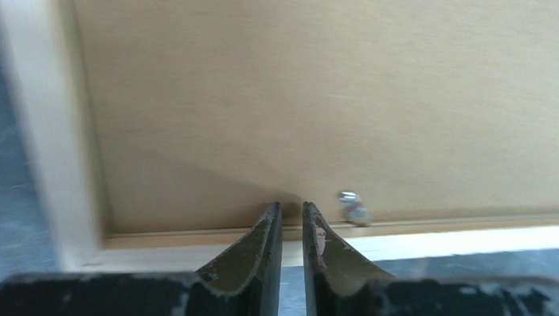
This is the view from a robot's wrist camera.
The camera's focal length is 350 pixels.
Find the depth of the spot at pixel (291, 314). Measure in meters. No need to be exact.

0.19

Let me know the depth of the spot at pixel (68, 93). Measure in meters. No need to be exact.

0.12

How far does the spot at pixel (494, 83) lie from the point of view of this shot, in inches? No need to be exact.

6

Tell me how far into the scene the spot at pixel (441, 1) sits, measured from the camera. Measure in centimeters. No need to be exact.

13

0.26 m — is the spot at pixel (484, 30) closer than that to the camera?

Yes

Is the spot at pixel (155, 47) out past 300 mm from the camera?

No

